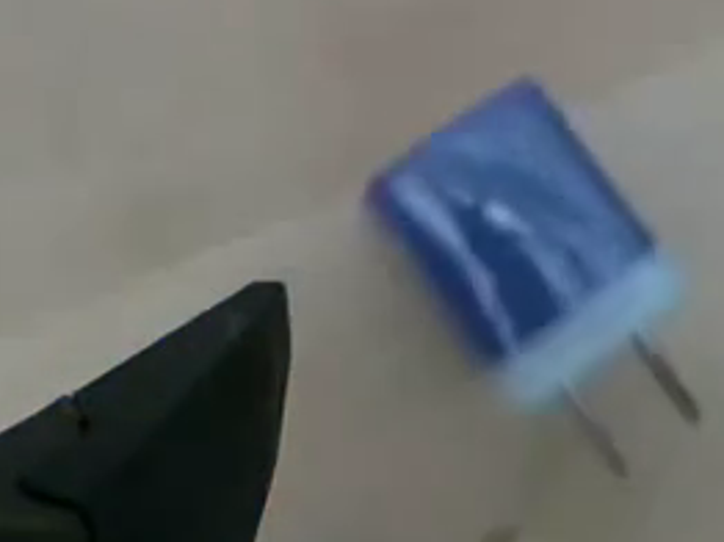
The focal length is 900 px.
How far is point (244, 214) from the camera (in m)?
0.136
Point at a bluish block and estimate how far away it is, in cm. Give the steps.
Pixel: (556, 280)
Edge pixels: (442, 129), (609, 356)
Span in the image = √((609 - 442)² + (356 - 129)²) = 282 px
True span ≈ 3.5 cm
Distance from the camera = focal length × true span / span in the image = 900 × 3.5 / 282 = 11.2 cm
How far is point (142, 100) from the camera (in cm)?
13.8
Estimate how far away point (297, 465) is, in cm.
13.1
